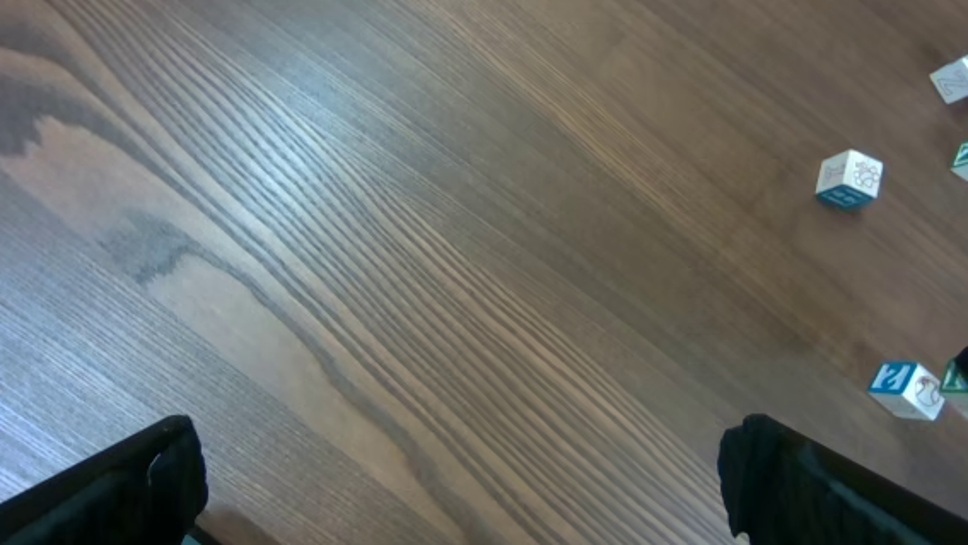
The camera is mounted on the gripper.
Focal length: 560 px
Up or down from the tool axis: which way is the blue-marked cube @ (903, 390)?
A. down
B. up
A
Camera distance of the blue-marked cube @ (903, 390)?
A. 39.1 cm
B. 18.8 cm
A
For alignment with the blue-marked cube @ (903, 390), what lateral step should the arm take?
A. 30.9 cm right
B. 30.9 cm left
A
